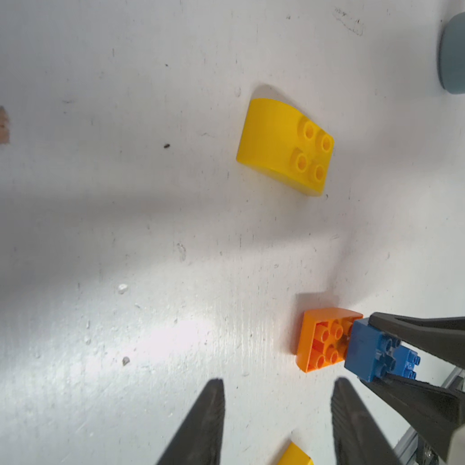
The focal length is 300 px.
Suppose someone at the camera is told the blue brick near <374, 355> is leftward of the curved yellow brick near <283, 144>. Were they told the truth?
no

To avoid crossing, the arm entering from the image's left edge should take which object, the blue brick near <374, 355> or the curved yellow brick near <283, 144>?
the curved yellow brick

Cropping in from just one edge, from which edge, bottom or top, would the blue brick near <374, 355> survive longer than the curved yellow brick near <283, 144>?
top

